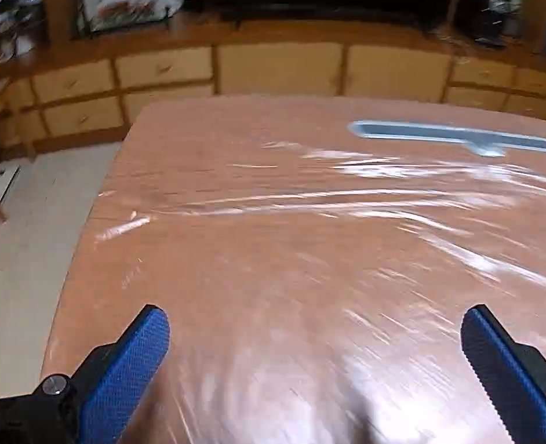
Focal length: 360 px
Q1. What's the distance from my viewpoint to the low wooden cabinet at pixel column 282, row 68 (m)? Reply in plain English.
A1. Looking through the camera, the low wooden cabinet at pixel column 282, row 68 is about 1.457 meters away.

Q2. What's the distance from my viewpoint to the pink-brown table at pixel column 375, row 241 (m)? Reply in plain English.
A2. Looking through the camera, the pink-brown table at pixel column 375, row 241 is about 0.228 meters away.

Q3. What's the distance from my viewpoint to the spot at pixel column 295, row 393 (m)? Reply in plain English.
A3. Looking through the camera, the spot at pixel column 295, row 393 is about 0.163 meters away.

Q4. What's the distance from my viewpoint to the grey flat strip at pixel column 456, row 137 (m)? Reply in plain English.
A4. Looking through the camera, the grey flat strip at pixel column 456, row 137 is about 0.315 meters away.

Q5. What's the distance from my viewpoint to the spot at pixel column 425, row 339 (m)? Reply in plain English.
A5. Looking through the camera, the spot at pixel column 425, row 339 is about 0.180 meters away.

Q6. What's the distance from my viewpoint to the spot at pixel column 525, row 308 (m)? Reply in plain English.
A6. Looking through the camera, the spot at pixel column 525, row 308 is about 0.187 meters away.

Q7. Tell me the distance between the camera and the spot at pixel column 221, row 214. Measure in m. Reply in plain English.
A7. The range from the camera to the spot at pixel column 221, row 214 is 0.245 meters.

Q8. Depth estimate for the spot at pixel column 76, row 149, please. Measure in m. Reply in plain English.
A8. From where the picture was taken, the spot at pixel column 76, row 149 is about 1.609 meters away.

